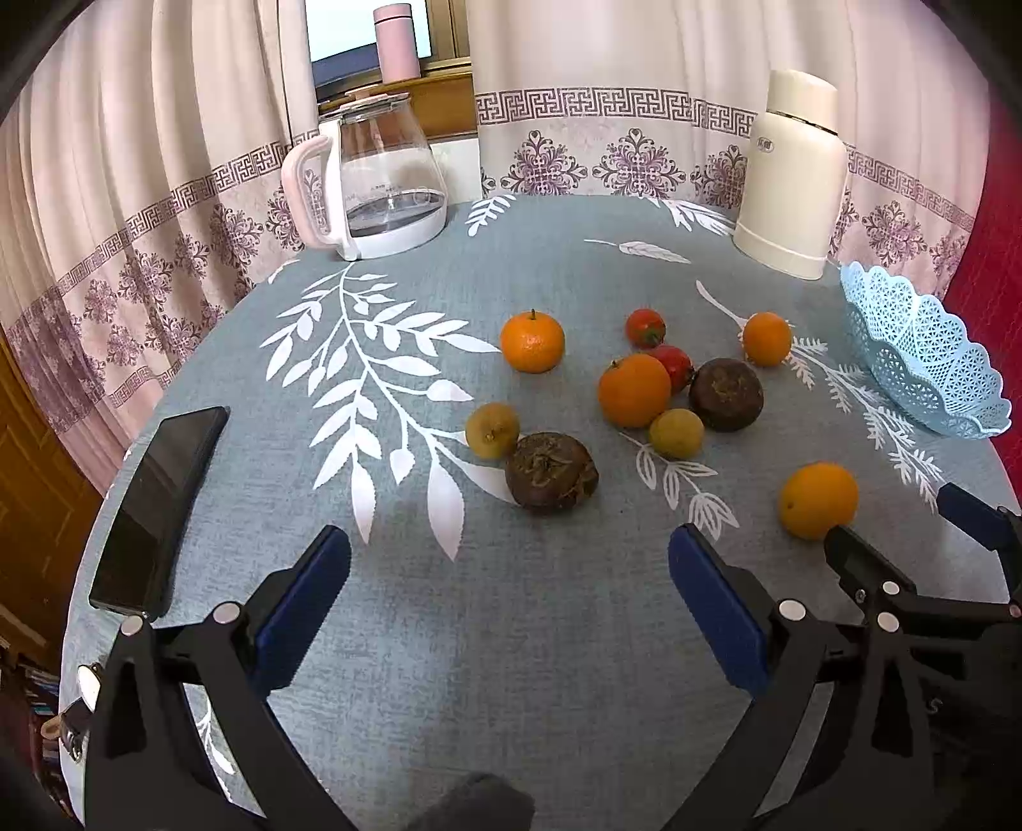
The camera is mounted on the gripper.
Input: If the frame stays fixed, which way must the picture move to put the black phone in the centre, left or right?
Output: right
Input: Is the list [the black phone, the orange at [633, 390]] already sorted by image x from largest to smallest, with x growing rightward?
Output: no
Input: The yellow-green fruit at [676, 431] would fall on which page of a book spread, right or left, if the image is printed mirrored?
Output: left
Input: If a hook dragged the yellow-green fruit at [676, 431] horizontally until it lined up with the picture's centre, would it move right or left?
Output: left
